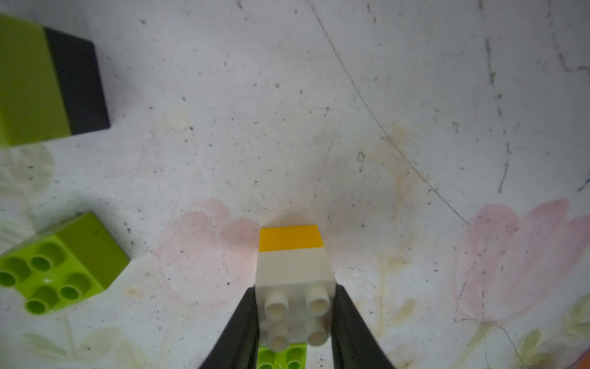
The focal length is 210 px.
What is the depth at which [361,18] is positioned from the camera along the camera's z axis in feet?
0.281

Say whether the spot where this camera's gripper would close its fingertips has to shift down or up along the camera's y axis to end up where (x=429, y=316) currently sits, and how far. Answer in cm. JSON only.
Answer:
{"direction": "down", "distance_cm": 4.1}

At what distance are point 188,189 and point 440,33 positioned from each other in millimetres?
133

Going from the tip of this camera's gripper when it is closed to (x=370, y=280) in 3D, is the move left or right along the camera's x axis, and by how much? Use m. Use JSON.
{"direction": "right", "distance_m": 0.050}

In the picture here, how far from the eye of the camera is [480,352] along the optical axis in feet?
0.564

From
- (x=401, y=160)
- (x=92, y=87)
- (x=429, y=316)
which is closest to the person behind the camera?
(x=92, y=87)

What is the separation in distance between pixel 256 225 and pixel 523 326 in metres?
0.229

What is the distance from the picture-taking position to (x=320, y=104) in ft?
0.312

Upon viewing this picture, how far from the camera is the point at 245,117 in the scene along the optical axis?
0.094 m

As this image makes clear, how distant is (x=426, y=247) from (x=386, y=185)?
0.052m

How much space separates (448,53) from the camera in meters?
0.093

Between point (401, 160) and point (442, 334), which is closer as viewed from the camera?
point (401, 160)

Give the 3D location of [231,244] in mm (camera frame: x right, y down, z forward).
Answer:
(-34, 32, 115)

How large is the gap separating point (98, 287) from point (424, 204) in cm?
16.9

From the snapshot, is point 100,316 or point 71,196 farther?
point 100,316

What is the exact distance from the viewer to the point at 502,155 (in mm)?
113

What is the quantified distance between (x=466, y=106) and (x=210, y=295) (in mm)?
169

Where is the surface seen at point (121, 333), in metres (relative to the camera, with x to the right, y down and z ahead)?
(-0.106, 0.087, 0.128)

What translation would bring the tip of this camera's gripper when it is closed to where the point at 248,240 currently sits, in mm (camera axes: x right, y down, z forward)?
(-25, -21, 20)

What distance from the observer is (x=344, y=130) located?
0.329 feet

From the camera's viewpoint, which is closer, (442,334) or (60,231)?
(60,231)

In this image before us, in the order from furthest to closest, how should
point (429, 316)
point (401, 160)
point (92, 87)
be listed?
point (429, 316) > point (401, 160) > point (92, 87)

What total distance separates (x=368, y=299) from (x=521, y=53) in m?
0.148

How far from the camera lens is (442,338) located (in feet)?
0.527

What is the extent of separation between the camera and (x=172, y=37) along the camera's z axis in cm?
8.1

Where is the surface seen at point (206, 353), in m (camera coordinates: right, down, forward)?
(-0.058, 0.109, 0.140)

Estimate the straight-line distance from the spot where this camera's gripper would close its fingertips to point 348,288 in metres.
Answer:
0.054
